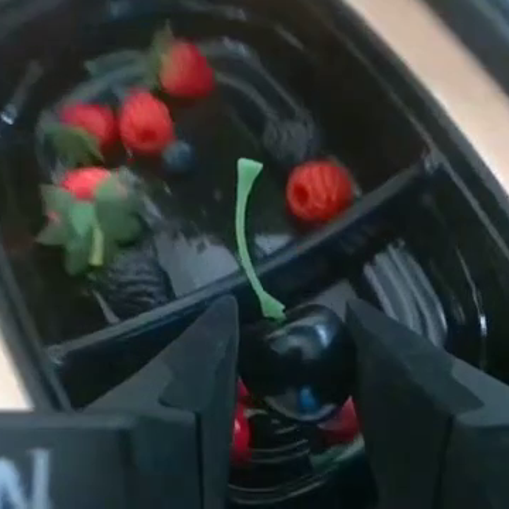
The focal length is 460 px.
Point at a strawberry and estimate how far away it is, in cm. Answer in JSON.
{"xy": [146, 122], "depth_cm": 19.2}
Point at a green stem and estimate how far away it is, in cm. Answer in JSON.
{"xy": [266, 299], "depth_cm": 15.1}
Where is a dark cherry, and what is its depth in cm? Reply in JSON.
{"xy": [297, 359], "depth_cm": 9.7}
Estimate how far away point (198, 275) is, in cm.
18.5
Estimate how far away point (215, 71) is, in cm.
21.6
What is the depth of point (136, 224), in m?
0.18
